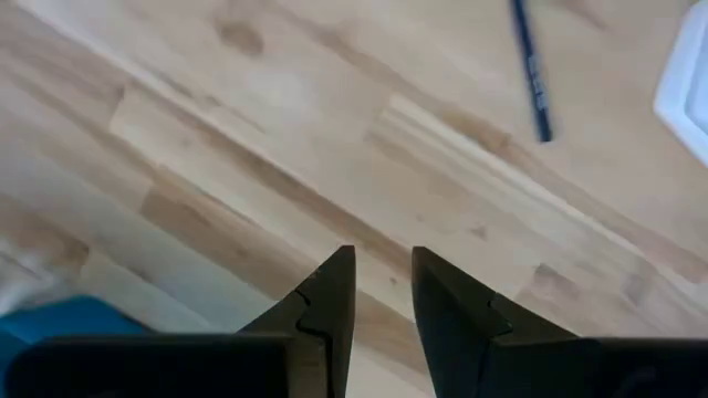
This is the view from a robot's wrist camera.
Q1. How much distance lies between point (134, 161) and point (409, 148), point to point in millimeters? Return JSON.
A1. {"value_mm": 204}

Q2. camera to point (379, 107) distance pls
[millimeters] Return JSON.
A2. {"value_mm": 247}

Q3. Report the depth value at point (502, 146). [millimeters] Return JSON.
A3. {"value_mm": 244}

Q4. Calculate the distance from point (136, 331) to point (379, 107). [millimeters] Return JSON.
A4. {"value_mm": 249}

